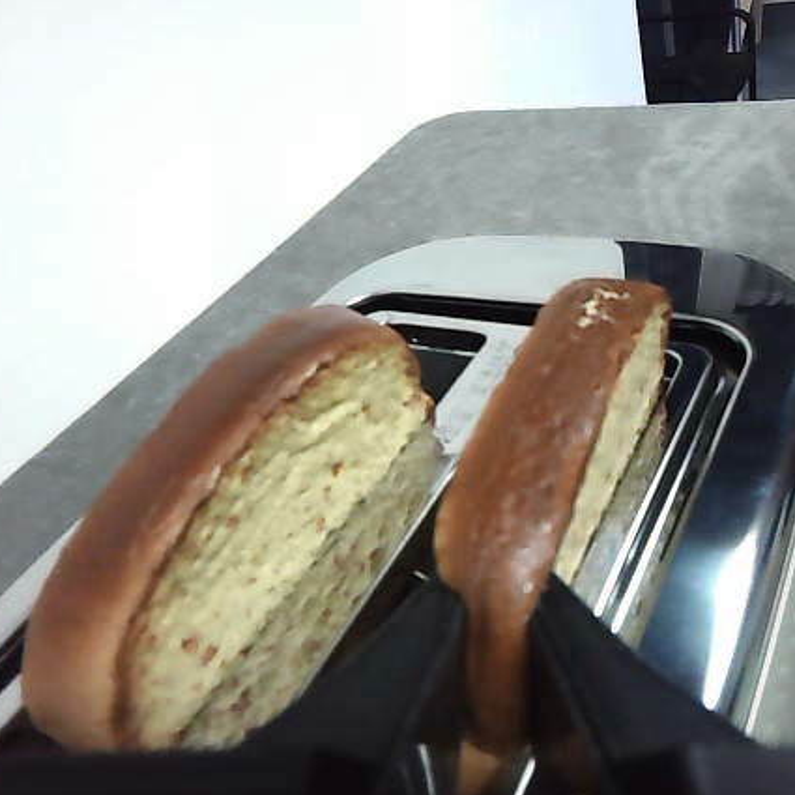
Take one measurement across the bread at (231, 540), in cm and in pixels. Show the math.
Physical span: about 5.1 cm
Edges: (124, 466), (344, 619)
Span in the image = sqrt((344 - 124)^2 + (619 - 466)^2) = 268 px
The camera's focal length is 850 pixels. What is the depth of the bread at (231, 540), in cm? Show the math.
Depth = focal length * physical span / span in the image = 850 * 5.1 / 268 = 16.2 cm
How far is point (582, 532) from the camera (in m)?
0.16
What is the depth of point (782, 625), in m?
0.17
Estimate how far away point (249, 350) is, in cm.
17.2
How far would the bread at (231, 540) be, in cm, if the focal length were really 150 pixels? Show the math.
Depth = focal length * physical span / span in the image = 150 * 5.1 / 268 = 2.9 cm
